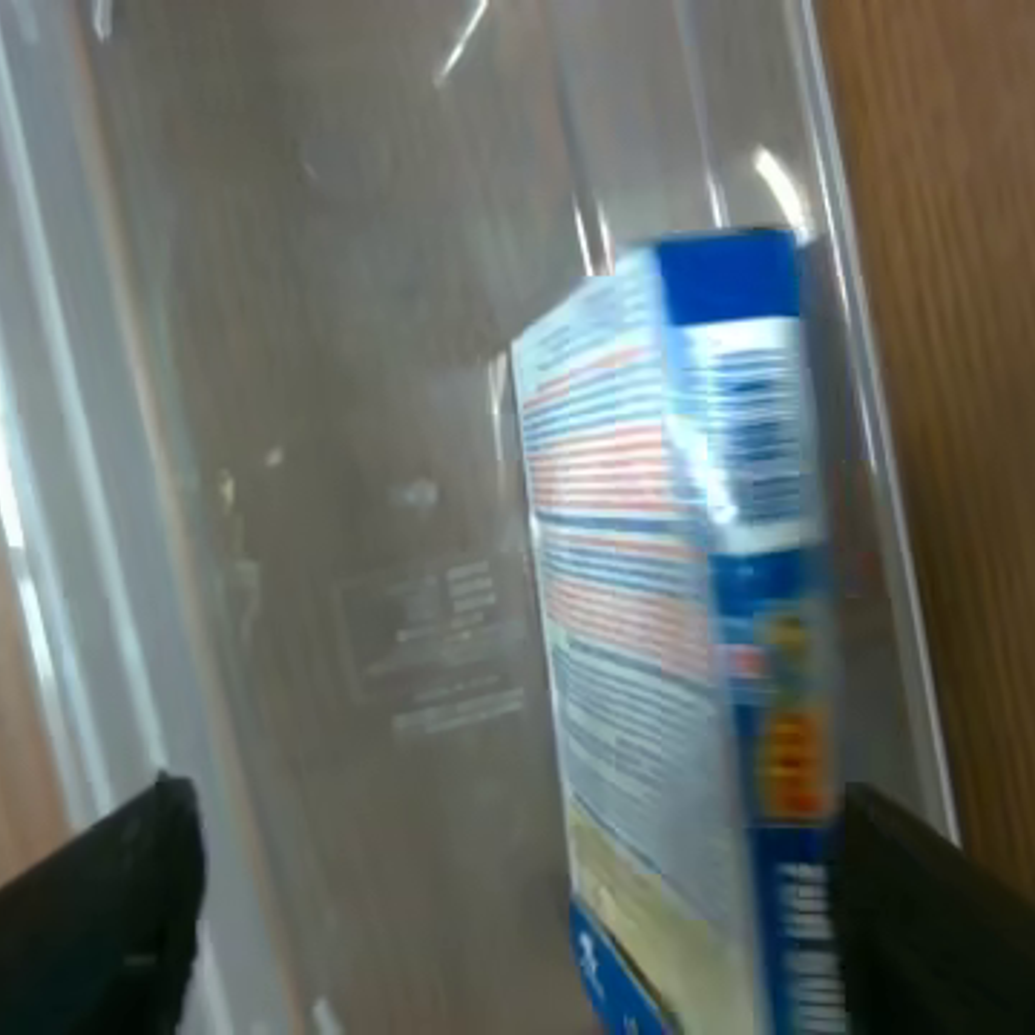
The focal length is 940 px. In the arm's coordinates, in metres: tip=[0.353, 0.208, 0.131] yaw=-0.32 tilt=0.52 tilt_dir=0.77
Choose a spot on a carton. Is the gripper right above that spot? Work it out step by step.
Carton: at (682, 576)
Going straight down, the gripper lands at: (372, 669)
Offset right in the image ≈ 0.034 m
Offset up in the image ≈ 0.027 m
Image right, in the arm's axes = (cos(yaw), sin(yaw)) = (cos(-0.32), sin(-0.32)) = (0.949, -0.315)
Image up, in the arm's axes = (-sin(yaw), cos(yaw)) = (0.315, 0.949)
Move = offset right · image right + offset up · image up = 0.034 · (0.949, -0.315) + 0.027 · (0.315, 0.949) = (0.041, 0.015) m
New position = tip + move = (0.353, 0.208) + (0.041, 0.015) = (0.394, 0.223) m
Distance to move = √(0.041² + 0.015²) = 0.044 m
Lined up (within 0.02 m)? 0.044 ≥ 0.02, so no
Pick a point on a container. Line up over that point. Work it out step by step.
Container: at (349, 432)
Going straight down, the gripper lands at: (372, 669)
Offset right in the image ≈ -0.007 m
Offset up in the image ≈ 0.059 m
Image right, in the arm's axes = (cos(yaw), sin(yaw)) = (cos(-0.32), sin(-0.32)) = (0.949, -0.315)
Image up, in the arm's axes = (-sin(yaw), cos(yaw)) = (0.315, 0.949)
Move = offset right · image right + offset up · image up = -0.007 · (0.949, -0.315) + 0.059 · (0.315, 0.949) = (0.012, 0.058) m
New position = tip + move = (0.353, 0.208) + (0.012, 0.058) = (0.365, 0.266) m
Distance to move = √(0.012² + 0.058²) = 0.059 m
Lined up already (within 0.02 m)? 0.059 ≥ 0.02, so no
